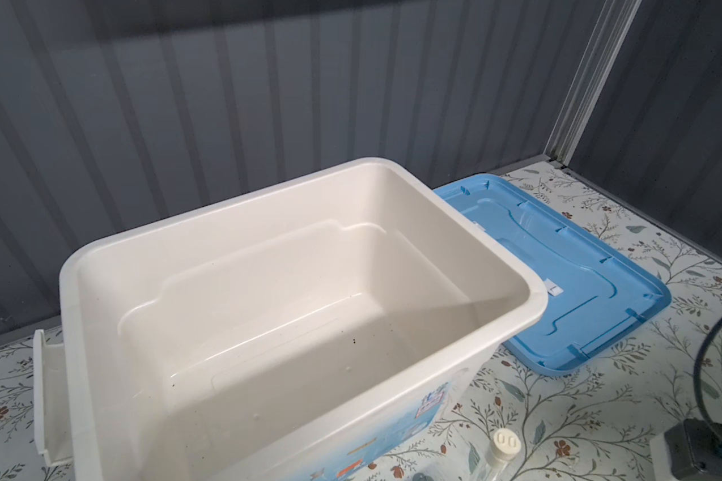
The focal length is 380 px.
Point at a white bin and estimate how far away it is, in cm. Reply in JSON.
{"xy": [281, 326], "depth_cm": 47.1}
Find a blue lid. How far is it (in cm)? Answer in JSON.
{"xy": [606, 296], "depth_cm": 50.1}
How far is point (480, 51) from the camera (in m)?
0.572
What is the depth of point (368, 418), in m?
0.225
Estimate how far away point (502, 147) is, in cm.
72.9
